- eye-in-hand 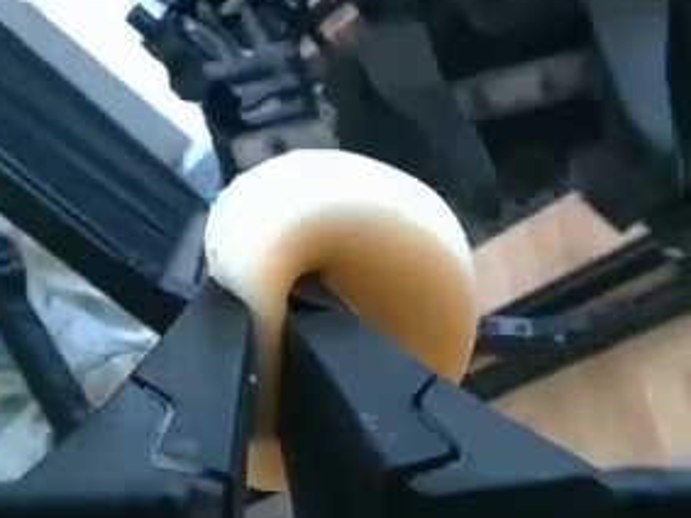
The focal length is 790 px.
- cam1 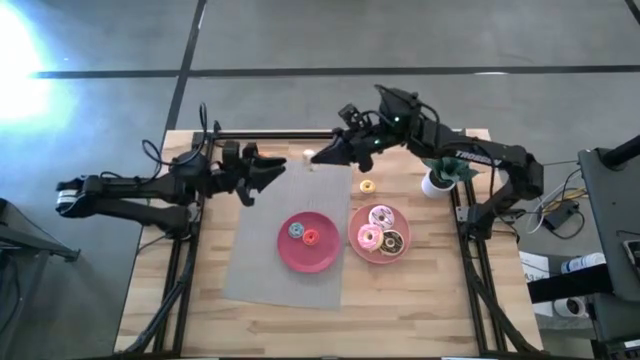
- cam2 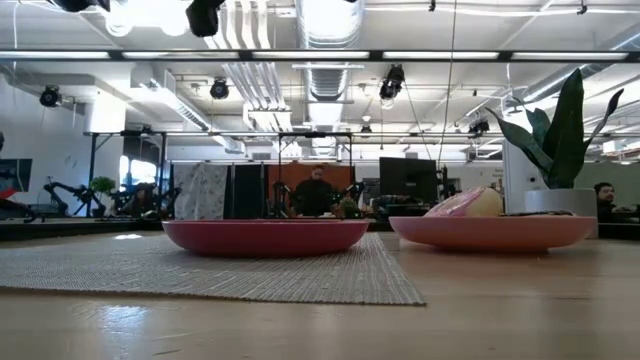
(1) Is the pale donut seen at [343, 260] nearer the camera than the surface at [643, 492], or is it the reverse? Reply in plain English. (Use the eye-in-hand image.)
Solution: The surface at [643, 492], by the look of it.
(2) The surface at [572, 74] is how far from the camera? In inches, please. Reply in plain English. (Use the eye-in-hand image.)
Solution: I'd say 9.4 inches.
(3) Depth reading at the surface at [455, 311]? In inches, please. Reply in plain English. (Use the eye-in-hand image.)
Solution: I'd estimate 4.5 inches.
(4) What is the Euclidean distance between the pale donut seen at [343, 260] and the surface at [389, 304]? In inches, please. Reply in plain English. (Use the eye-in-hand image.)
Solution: Close to 0.4 inches.
